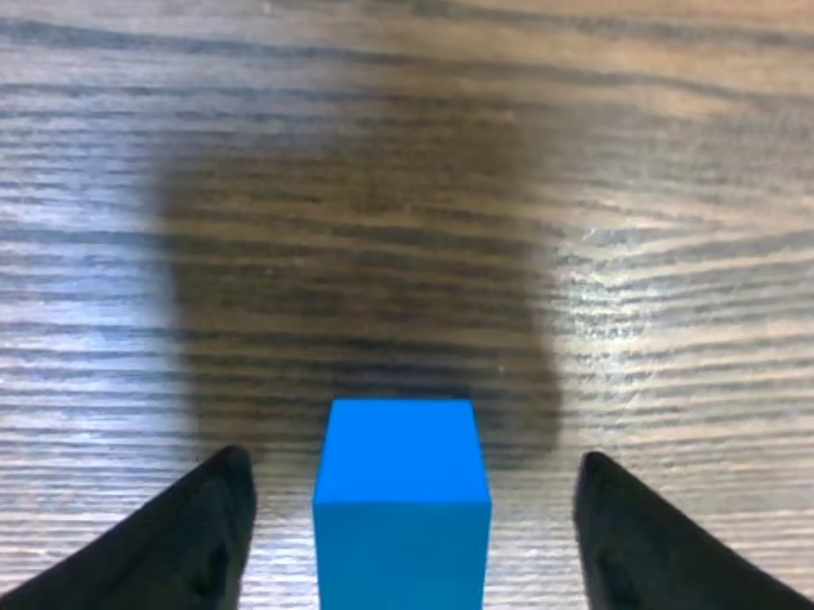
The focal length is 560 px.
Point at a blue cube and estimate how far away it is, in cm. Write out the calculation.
Location: (402, 493)
Edges: (314, 504), (490, 504)
Apparent size = 490 - 314 = 176 px
Real size ≈ 2.5 cm
Depth = focal length * real size / apparent size = 560 * 2.5 / 176 = 8.0 cm
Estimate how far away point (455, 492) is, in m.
0.079
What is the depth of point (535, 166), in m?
0.087
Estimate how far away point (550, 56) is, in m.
0.081
